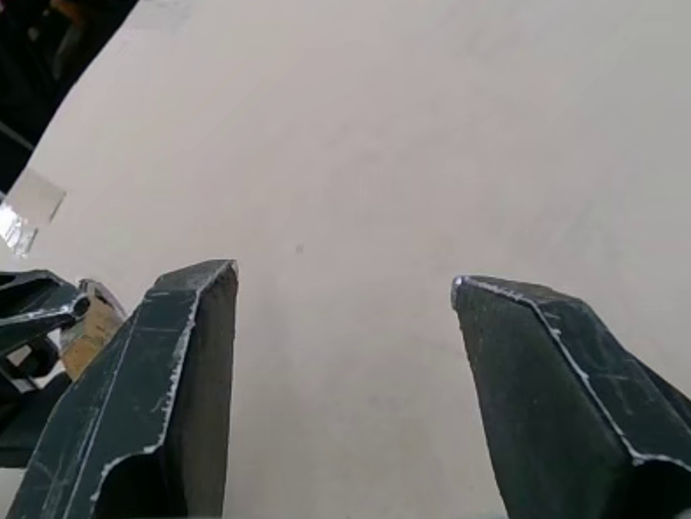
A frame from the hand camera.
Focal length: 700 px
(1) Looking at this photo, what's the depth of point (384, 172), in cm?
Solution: 27 cm
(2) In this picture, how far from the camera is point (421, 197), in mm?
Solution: 256 mm
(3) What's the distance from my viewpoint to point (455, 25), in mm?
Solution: 292 mm
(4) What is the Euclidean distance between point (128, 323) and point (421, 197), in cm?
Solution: 19 cm
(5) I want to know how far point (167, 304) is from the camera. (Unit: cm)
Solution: 8 cm
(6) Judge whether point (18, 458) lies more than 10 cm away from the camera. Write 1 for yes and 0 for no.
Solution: 1
